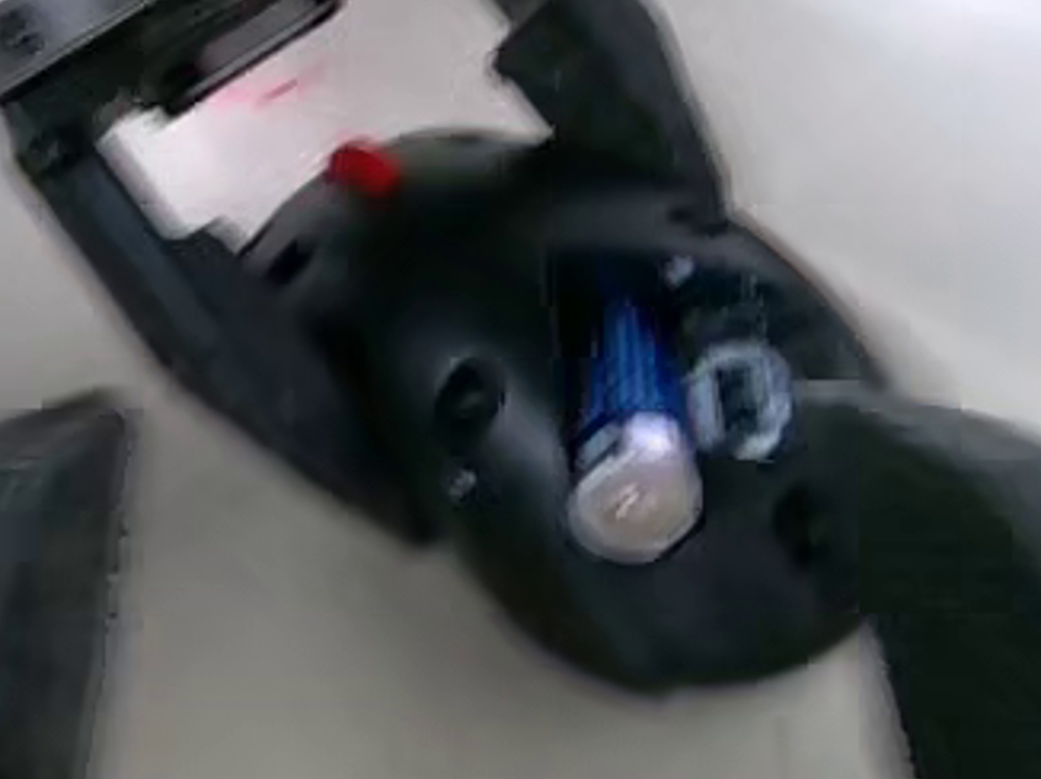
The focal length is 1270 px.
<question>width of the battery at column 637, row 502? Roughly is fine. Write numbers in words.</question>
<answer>Thirteen millimetres.</answer>
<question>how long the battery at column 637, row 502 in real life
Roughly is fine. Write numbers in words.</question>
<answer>Thirty-four millimetres.</answer>
